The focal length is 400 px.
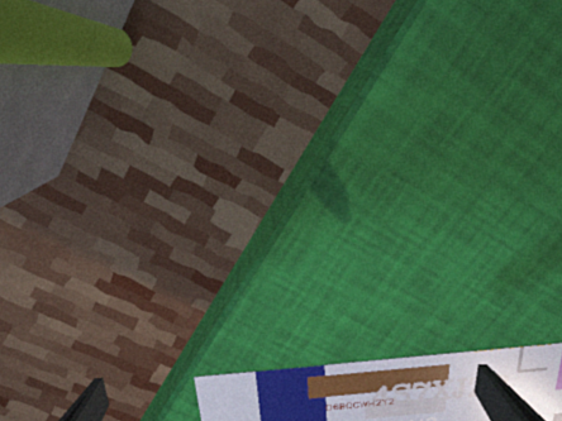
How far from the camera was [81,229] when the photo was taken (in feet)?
3.520

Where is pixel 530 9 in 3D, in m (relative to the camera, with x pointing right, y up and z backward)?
(0.071, 0.057, -0.116)

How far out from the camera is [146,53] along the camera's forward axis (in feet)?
3.090

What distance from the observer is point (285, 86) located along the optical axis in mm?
991

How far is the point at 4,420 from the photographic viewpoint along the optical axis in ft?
4.145

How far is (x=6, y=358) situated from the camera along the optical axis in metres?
1.189

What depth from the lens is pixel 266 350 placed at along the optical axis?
14.8 centimetres

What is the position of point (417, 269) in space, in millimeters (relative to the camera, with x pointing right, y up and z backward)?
(47, -21, -141)

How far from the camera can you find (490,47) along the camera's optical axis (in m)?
0.118

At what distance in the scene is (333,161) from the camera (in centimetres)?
12.6

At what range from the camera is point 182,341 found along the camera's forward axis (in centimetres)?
121.3

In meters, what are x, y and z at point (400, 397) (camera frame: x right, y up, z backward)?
(0.046, -0.073, -0.159)
